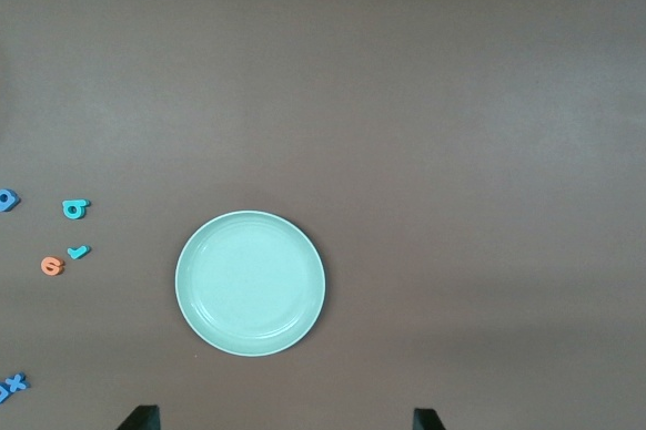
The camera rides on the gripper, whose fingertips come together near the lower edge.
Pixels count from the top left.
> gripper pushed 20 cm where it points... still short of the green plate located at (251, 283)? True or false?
true
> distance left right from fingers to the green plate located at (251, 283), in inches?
From here, 3.1 in to the left.
